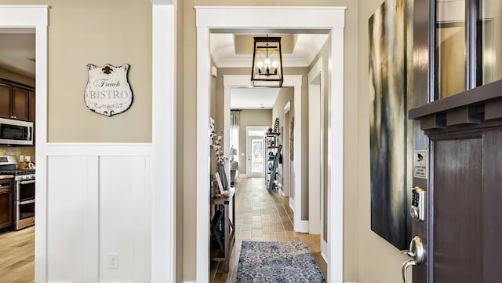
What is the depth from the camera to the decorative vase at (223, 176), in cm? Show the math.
Edges: (219, 163), (226, 190)
Real size across the line of sight ≈ 35.5 cm
Size in the image = √((226 - 219)² + (190 - 163)²) = 28 px
Focal length ≈ 310 px
Distance = focal length × real size / size in the image = 310 × 35.5 / 28 = 393.0 cm
